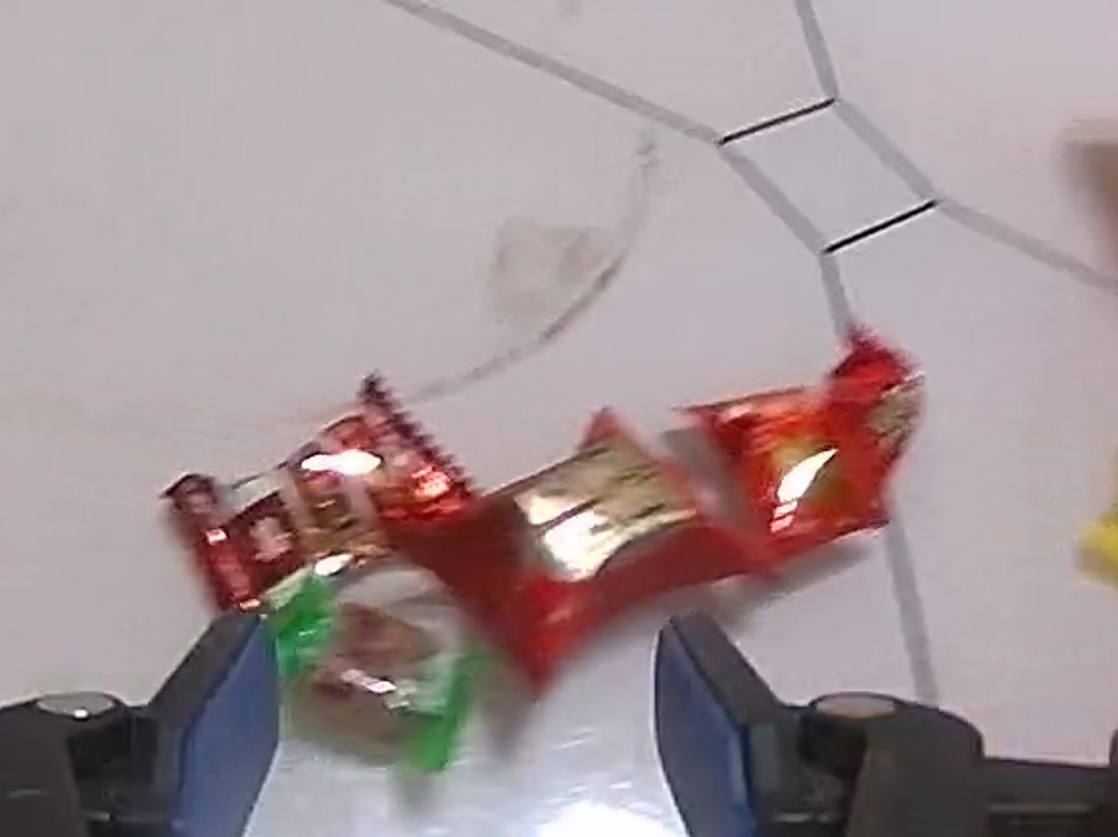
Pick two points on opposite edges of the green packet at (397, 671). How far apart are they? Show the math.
Actual size ~ 4.1 cm
Endpoints: (281, 596), (467, 716)
Apparent size = sqrt((467 - 281)**2 + (716 - 596)**2) = 221 px
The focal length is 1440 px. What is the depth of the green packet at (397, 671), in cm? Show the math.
Depth = focal length * actual size / apparent size = 1440 * 4.1 / 221 = 26.7 cm
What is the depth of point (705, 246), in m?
0.358
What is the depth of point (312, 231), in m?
0.343
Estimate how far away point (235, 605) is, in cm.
26.9
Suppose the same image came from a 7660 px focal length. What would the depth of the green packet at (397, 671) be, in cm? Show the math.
Depth = focal length * actual size / apparent size = 7660 * 4.1 / 221 = 142.1 cm
